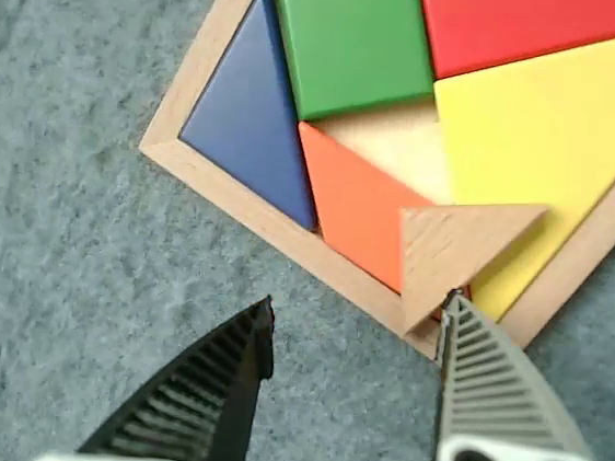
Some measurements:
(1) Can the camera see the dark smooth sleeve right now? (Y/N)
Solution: N.
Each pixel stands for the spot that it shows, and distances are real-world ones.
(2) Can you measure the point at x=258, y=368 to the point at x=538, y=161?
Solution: 0.09m.
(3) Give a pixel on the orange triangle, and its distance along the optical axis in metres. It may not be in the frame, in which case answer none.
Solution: x=362, y=203, 0.14m
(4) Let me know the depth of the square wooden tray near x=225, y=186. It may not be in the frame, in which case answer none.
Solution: 0.14m.
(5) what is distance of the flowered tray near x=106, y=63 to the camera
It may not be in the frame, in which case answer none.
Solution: none
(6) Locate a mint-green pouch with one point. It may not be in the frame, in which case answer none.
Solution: none
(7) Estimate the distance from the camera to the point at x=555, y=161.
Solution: 0.12m.
